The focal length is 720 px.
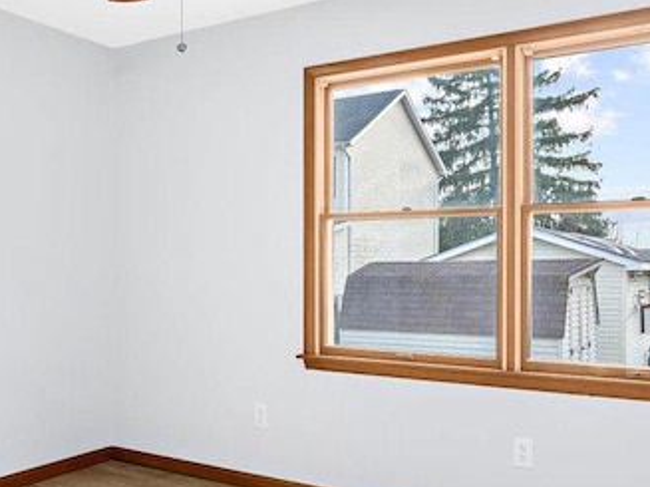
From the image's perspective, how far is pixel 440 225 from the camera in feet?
11.4

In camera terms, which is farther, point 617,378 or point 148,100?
point 148,100

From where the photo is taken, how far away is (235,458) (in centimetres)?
394

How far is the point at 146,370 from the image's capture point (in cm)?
431

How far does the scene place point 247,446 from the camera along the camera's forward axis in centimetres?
391

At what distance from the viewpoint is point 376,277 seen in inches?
145

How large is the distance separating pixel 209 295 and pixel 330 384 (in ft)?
3.01

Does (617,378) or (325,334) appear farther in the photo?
(325,334)

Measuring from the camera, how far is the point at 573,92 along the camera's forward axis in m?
3.20

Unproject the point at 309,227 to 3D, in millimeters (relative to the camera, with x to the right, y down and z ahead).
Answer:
(-88, -79, 3768)

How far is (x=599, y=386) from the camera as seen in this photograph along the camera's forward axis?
2.99 meters

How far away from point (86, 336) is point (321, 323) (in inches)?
59.4

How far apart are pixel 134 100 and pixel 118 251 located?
0.94 m

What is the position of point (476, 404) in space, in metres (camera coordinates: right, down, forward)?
(0.68, 0.73, 3.26)

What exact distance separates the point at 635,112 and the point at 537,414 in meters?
1.33

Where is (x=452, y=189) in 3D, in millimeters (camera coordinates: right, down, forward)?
(597, -249, 3453)

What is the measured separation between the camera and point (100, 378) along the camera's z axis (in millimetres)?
4315

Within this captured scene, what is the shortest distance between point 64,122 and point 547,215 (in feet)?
8.93

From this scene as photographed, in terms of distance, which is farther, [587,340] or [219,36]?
[219,36]

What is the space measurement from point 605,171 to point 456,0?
104 cm

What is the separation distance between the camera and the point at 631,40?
10.1ft
